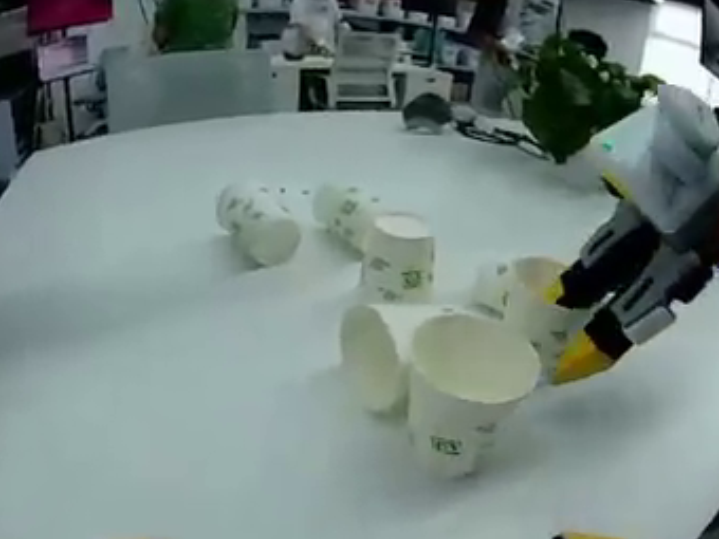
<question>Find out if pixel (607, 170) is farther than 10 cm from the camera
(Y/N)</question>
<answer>Y</answer>
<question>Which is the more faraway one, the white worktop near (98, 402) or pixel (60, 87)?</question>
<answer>Pixel (60, 87)</answer>
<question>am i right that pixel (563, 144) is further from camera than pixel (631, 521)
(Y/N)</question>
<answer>Y</answer>
